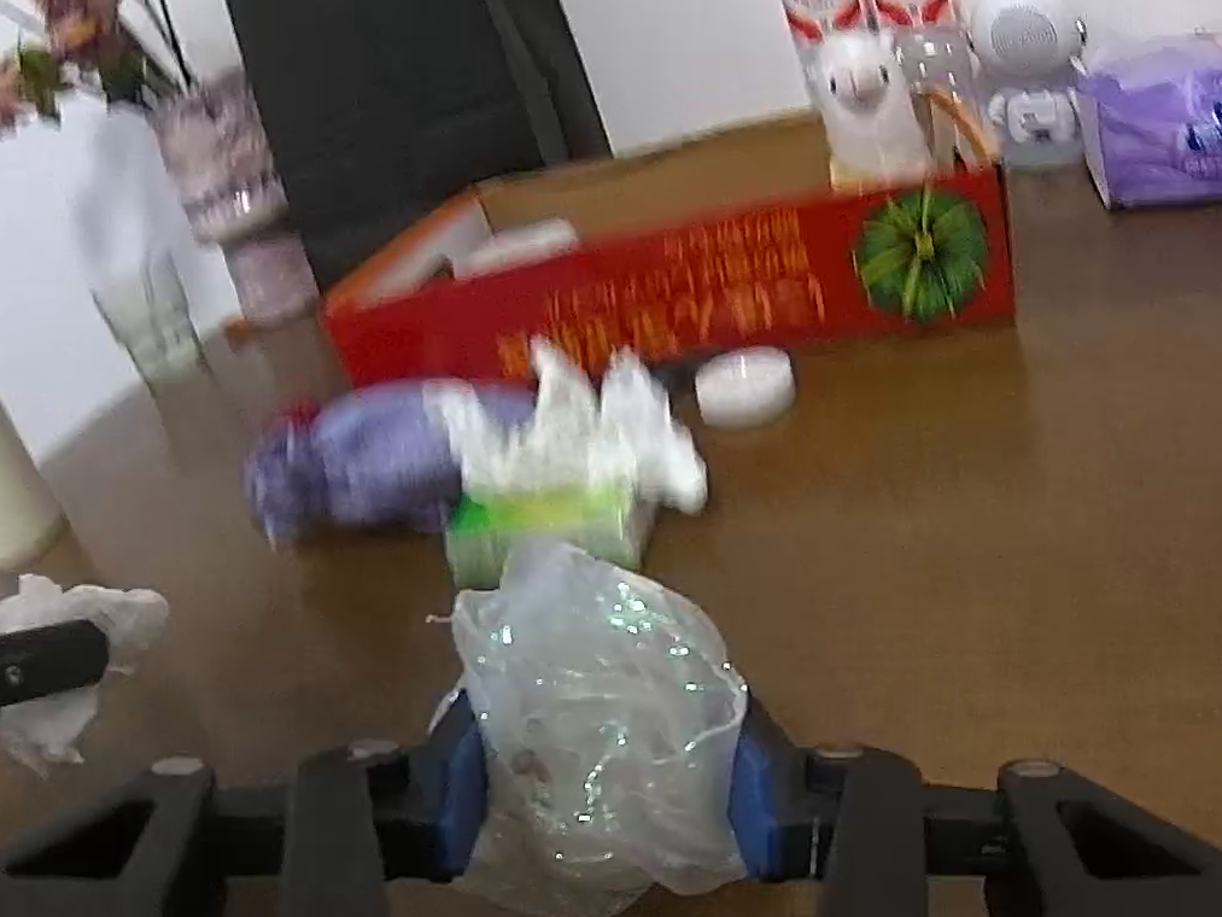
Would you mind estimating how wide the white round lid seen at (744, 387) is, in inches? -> About 1.6 inches, judging by the image.
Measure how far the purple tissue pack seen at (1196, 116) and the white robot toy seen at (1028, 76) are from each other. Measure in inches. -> Close to 5.7 inches.
